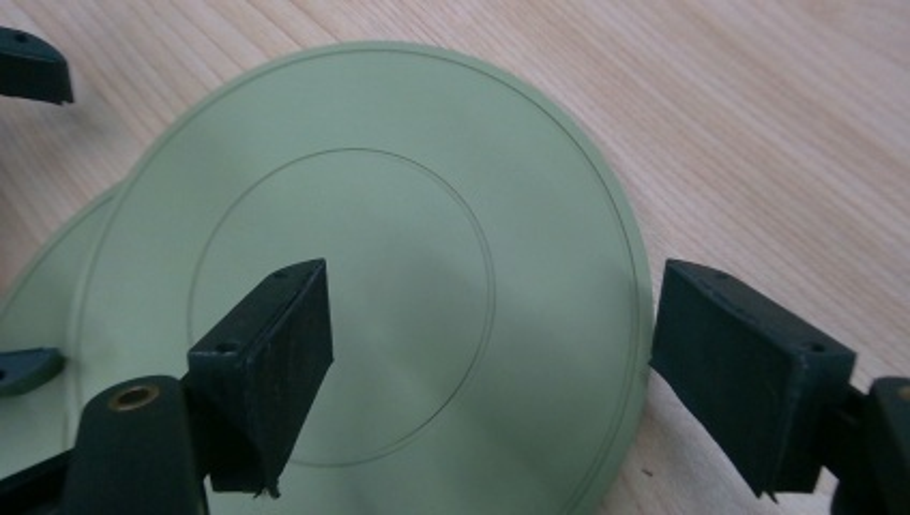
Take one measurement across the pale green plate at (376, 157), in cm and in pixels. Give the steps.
Physical size ≈ 16.1 cm
Edges: (89, 278), (647, 278)
Apparent size = 647 − 89 = 558 px
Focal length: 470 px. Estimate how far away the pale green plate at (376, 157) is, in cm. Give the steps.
Distance = focal length × physical size ÷ apparent size = 470 × 16.1 ÷ 558 = 13.6 cm
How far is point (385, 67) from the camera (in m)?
0.148
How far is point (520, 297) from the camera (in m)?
0.123
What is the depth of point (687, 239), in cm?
12.9
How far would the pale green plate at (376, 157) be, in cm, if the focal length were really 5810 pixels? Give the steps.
Distance = focal length × physical size ÷ apparent size = 5810 × 16.1 ÷ 558 = 167.6 cm
